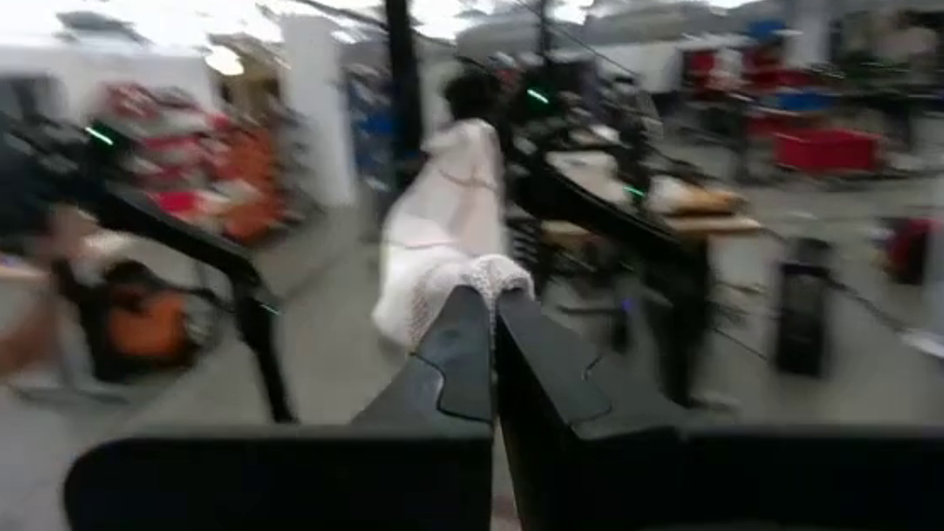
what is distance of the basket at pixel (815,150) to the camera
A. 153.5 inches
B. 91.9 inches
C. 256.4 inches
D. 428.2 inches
A. 153.5 inches
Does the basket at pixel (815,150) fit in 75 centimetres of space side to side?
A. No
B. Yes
B. Yes
